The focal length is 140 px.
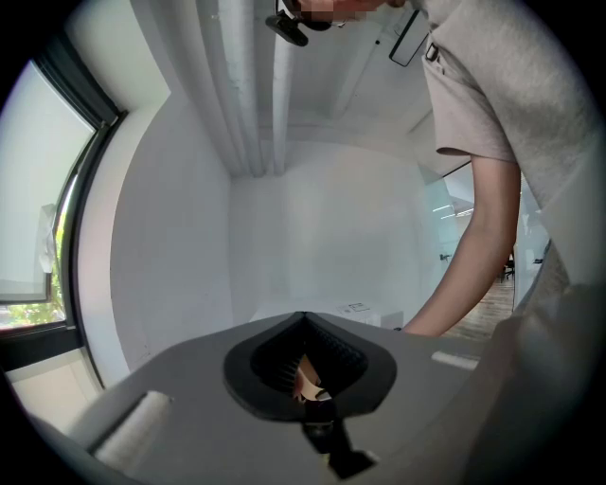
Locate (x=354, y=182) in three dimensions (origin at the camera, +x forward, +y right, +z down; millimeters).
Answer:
(1367, 539, -615)

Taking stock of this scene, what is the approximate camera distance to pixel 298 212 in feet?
4.15

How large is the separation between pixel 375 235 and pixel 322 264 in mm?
609

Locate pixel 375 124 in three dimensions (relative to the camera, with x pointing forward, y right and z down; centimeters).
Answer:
(134.5, 89.2, -143.6)

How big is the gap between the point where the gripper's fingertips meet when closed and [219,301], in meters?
1.03

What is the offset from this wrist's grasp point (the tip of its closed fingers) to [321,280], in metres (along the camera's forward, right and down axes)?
(1.097, 0.157, 0.286)

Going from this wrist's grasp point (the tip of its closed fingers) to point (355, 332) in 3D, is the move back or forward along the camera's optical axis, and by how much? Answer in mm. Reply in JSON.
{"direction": "back", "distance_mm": 39}

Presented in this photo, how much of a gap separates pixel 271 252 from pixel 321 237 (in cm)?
45.7

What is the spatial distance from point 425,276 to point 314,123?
2.11m

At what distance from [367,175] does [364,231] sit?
642 mm

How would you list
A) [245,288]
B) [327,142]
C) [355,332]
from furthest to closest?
[327,142], [245,288], [355,332]

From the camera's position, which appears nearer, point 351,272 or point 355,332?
point 355,332

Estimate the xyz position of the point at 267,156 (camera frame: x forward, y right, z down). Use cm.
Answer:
(121.7, -33.0, -80.5)

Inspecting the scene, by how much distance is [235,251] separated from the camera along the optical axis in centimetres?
116.9

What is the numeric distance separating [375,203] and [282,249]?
1.05 metres

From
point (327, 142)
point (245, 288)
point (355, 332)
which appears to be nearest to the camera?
point (355, 332)

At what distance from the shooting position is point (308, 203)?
1285 mm

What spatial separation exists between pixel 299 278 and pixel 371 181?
1258mm

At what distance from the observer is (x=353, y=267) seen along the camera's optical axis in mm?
1249

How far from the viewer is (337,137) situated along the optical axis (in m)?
1.38

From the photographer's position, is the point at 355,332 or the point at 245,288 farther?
the point at 245,288

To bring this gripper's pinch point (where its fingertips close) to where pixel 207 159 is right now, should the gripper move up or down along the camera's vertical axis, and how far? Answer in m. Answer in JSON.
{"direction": "up", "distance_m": 0.592}

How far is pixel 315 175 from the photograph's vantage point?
133.2cm

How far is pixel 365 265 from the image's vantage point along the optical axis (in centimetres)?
126.3

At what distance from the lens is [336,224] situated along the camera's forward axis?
1.28 meters

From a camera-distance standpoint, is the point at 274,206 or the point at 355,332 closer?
the point at 355,332

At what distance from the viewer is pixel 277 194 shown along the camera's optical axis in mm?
1270
